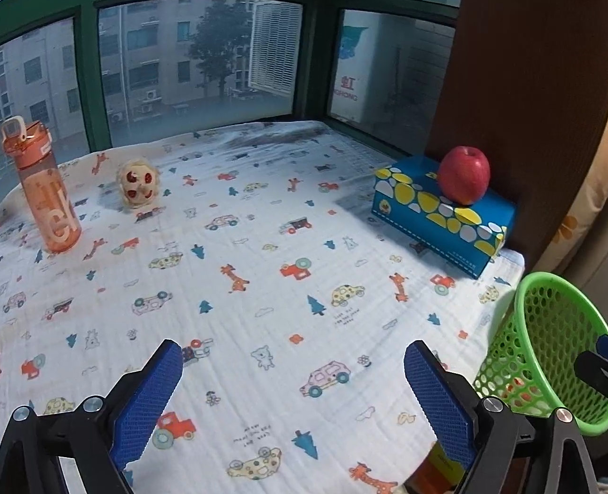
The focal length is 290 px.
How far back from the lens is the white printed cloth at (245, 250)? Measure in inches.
Its depth is about 15.8 inches.
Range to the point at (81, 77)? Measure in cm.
The point at (81, 77) sits about 39.2 centimetres away.
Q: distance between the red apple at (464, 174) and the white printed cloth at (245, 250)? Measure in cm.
Estimated: 32.7 centimetres.
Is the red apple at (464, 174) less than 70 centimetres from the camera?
yes
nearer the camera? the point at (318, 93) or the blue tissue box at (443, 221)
The closer one is the blue tissue box at (443, 221).
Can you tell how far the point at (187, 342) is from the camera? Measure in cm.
I'd estimate 28.3 centimetres.
